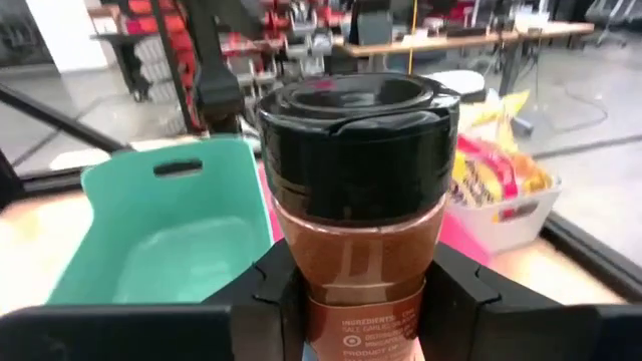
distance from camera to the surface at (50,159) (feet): 8
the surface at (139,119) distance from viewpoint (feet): 11
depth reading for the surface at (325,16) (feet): 7
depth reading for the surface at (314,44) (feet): 7
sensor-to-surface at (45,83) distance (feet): 15
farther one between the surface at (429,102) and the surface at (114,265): surface at (114,265)
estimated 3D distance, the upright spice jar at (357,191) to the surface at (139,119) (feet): 12
